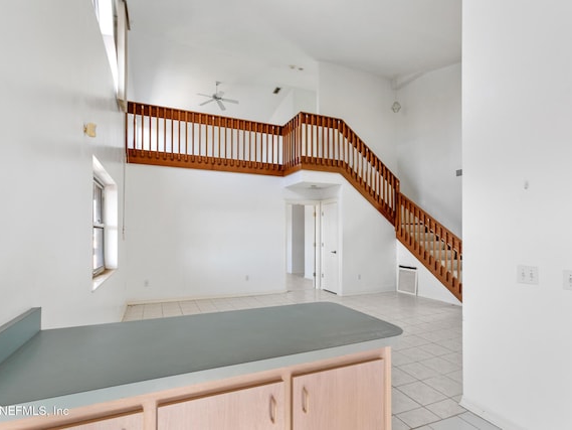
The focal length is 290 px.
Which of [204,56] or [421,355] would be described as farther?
[204,56]

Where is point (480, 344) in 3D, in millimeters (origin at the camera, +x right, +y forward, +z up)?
(1414, 2168, -947)

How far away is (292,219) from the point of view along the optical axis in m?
9.62

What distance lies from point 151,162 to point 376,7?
4902mm

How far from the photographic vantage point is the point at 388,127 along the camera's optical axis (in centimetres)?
798

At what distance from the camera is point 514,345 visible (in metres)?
1.97

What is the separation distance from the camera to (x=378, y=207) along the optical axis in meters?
6.57

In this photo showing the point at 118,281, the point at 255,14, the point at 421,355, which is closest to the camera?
the point at 421,355

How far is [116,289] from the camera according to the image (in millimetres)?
3833

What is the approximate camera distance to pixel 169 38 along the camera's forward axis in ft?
19.7

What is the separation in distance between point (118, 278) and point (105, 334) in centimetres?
328

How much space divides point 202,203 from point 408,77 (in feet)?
20.4

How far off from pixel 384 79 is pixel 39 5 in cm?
806

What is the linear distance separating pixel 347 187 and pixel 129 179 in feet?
14.2

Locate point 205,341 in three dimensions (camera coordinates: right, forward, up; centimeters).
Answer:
(-31, 113, -49)

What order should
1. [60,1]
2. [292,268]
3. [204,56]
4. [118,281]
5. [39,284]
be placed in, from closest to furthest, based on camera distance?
[39,284] → [60,1] → [118,281] → [204,56] → [292,268]

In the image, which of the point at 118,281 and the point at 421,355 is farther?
the point at 118,281

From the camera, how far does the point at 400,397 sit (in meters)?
2.47

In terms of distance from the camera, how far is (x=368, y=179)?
7.23 m

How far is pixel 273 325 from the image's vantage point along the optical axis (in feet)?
4.45

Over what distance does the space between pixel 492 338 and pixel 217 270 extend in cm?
482

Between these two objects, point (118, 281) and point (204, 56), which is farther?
point (204, 56)

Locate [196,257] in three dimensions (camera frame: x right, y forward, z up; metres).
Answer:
(-1.79, 5.83, -0.85)
